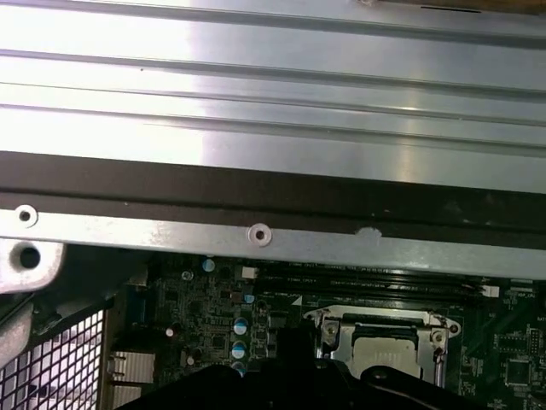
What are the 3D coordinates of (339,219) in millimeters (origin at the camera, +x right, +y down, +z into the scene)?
(14, 2, 72)

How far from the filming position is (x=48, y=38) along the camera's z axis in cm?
23.8

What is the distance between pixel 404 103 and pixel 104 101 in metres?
0.213

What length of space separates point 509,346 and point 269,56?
256 mm

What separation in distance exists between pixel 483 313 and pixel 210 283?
182 mm

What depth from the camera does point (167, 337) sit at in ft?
0.721

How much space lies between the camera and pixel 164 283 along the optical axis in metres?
0.222

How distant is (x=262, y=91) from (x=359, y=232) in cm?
19.0

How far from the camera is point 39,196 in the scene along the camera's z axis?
0.235 feet

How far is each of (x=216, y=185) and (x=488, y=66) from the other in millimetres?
255

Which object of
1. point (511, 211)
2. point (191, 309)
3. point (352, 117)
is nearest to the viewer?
point (511, 211)

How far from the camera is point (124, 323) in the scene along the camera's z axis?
0.205 m

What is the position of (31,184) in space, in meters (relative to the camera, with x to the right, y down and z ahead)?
(-0.051, -0.005, 0.071)

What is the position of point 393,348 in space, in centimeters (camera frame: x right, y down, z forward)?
(7.7, 8.8, 21.3)

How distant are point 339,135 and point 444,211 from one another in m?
0.180

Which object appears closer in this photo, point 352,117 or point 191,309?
point 191,309

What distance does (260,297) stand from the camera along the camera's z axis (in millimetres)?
222

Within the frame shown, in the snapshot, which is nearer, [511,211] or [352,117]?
[511,211]

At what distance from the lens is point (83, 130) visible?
0.237 metres

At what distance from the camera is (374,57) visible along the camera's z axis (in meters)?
0.239

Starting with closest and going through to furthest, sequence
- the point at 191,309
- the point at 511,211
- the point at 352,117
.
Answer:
1. the point at 511,211
2. the point at 191,309
3. the point at 352,117

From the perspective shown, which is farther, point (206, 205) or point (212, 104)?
point (212, 104)

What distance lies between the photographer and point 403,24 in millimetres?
239
